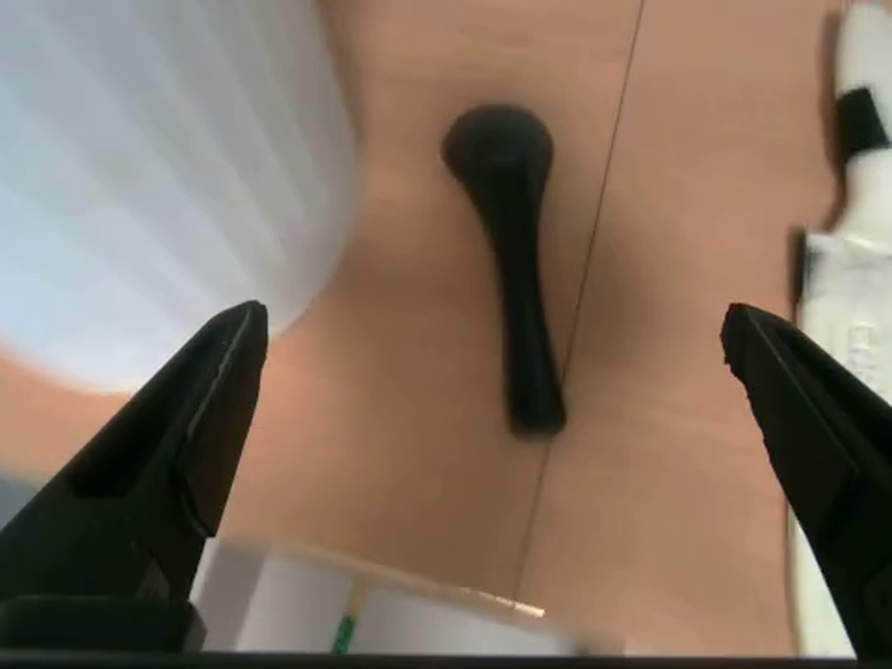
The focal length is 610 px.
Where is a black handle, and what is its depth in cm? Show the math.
Position in the image: (517, 279)
Opposite edges: (495, 104), (511, 429)
Size in pixels = √((511 - 495)² + (429 - 104)²) = 325 px
Physical size ≈ 13.1 cm
Depth = focal length × physical size / size in pixels = 610 × 13.1 / 325 = 24.6 cm
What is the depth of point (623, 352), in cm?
22.4
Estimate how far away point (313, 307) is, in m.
0.233
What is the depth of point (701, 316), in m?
0.227
